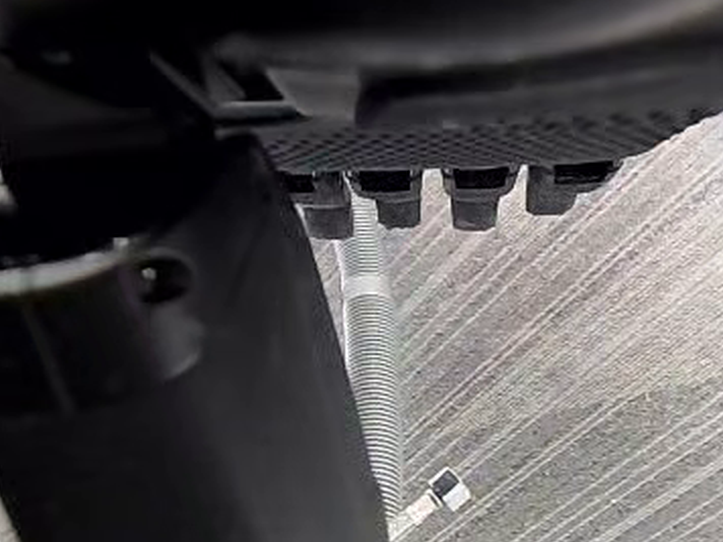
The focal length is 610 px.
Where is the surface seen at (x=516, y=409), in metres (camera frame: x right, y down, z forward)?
(0.167, 0.149, 0.641)

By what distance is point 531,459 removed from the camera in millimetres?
645

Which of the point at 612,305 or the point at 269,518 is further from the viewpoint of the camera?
the point at 612,305

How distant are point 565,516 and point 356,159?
2.205ft

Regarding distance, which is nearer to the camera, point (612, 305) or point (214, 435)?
point (214, 435)

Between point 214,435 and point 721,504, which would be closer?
point 214,435

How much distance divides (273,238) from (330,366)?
0.73 inches

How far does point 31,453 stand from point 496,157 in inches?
2.47

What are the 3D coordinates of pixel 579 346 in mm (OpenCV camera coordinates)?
(223, 77, 609)

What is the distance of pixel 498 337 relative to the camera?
63.4cm

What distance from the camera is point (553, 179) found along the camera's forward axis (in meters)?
0.116

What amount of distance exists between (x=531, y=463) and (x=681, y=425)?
0.529 feet

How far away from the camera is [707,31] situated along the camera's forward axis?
0.152ft

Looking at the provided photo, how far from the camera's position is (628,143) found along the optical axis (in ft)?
0.241

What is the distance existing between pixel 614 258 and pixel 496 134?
560 mm

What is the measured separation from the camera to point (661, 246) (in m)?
0.566

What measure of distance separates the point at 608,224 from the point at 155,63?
0.584 m

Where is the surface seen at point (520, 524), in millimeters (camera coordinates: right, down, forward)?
(181, 289, 661)

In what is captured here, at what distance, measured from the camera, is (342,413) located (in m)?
0.075

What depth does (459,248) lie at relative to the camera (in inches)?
24.88

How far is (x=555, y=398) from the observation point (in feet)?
2.053
